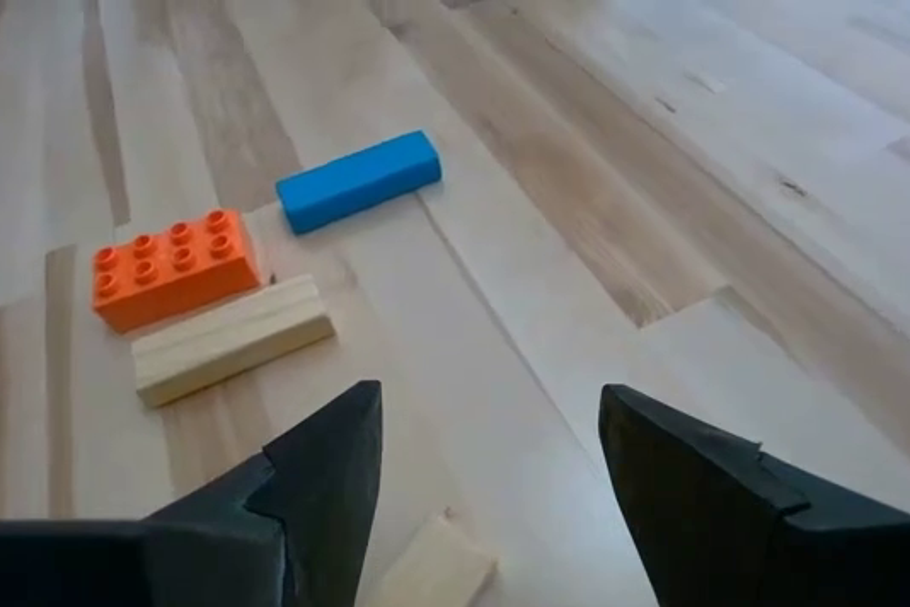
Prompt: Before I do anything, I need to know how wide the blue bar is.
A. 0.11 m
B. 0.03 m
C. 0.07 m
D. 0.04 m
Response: B.

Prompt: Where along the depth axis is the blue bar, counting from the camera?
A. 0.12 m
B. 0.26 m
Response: B.

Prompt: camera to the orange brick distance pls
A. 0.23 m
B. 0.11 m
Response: A.

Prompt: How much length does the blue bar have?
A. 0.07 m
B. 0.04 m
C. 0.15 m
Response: A.

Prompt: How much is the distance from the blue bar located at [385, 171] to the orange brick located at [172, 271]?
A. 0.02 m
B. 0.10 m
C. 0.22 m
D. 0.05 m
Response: B.

